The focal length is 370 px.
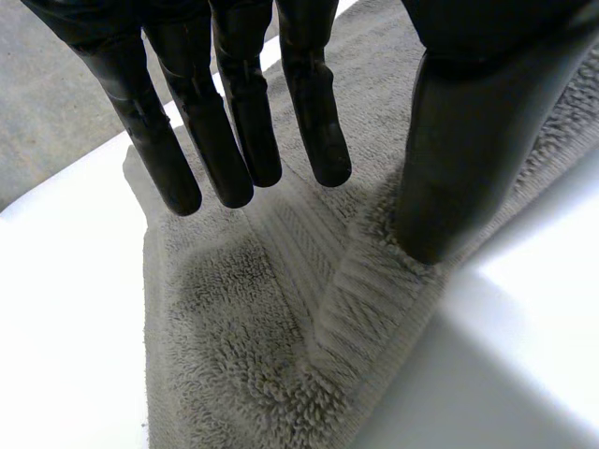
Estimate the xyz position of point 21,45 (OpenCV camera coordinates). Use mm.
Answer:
(-398, -261, 522)

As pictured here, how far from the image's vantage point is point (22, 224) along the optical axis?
1.518 ft

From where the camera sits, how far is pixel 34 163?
58.5 centimetres

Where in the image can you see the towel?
[242,375]

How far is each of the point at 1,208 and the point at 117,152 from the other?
0.770 ft

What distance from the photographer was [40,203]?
49.8 centimetres

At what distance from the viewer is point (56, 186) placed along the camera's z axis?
0.534 m

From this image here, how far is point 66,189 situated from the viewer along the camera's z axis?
0.498 m

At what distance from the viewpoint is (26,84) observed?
54.1 centimetres

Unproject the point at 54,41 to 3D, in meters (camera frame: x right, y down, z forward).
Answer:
(-0.361, -0.274, 0.536)

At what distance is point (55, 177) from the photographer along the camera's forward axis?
58.4 cm

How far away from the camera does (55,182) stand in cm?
55.2

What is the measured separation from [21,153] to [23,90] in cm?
9.8
